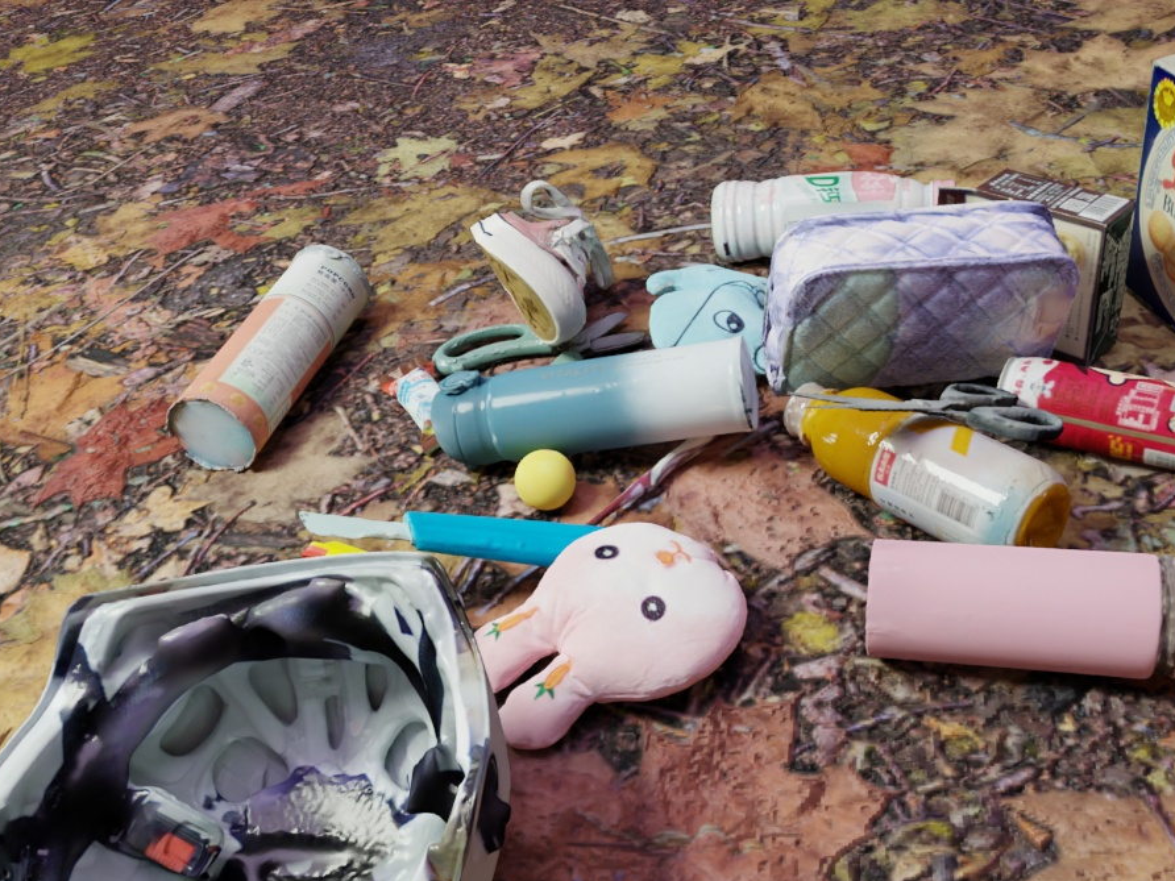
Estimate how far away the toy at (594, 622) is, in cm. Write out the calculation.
Opposite edges: (489, 680), (736, 577)
True span parallel to the image plane: about 15.1 cm
Span in pixels = sqrt((736 - 489)^2 + (680 - 577)^2) = 268 px
Focal length: about 1210 px
Distance from the camera = focal length * true span / span in pixels = 1210 * 15.1 / 268 = 68.2 cm
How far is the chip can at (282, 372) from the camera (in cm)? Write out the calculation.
Opposite edges: (350, 256), (191, 459)
True span parallel to the image plane: about 20.2 cm
Span in pixels = sqrt((350 - 191)^2 + (459 - 256)^2) = 258 px
Distance from the camera = focal length * true span / span in pixels = 1210 * 20.2 / 258 = 94.7 cm
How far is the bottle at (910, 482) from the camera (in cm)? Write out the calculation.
Opposite edges: (785, 407), (1061, 531)
True span parallel to the image plane: about 18.7 cm
Span in pixels = sqrt((1061 - 785)^2 + (531 - 407)^2) = 303 px
Distance from the camera = focal length * true span / span in pixels = 1210 * 18.7 / 303 = 74.7 cm
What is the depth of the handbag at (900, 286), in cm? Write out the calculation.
Opposite edges: (766, 305), (1078, 286)
True span parallel to the image plane: about 20.8 cm
Span in pixels = sqrt((1078 - 766)^2 + (305 - 286)^2) = 313 px
Distance from the camera = focal length * true span / span in pixels = 1210 * 20.8 / 313 = 80.4 cm
